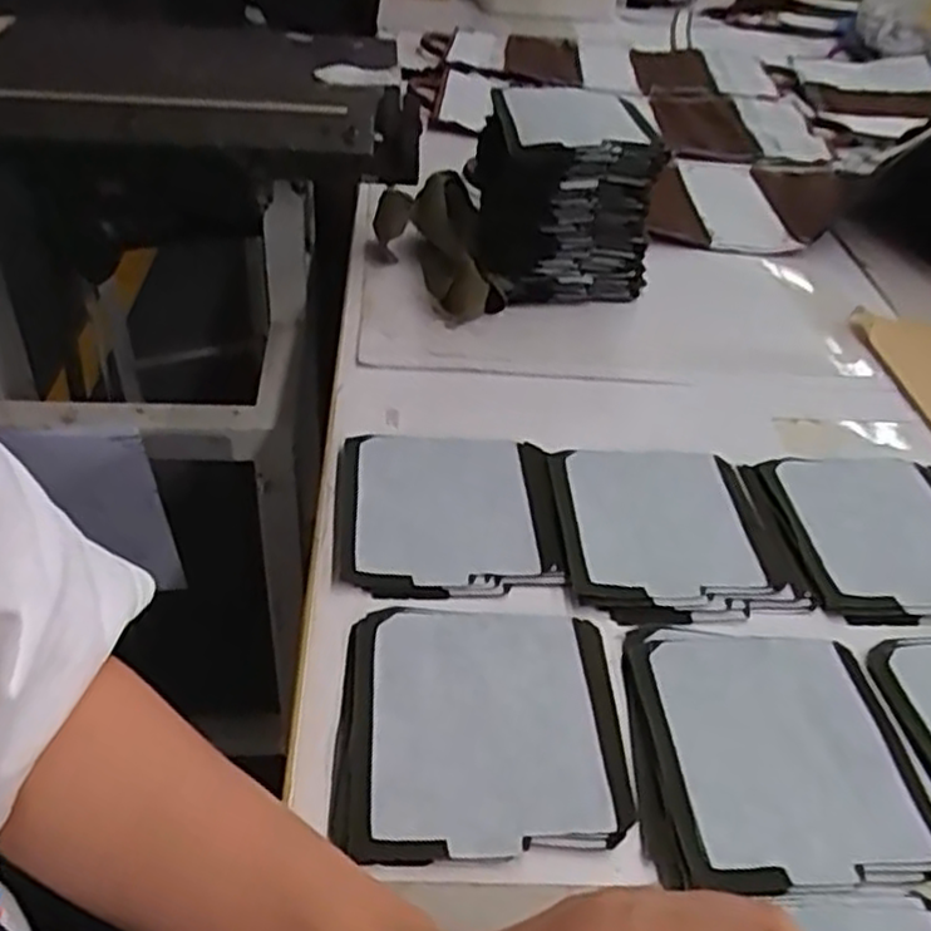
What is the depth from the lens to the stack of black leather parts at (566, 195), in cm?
76.1
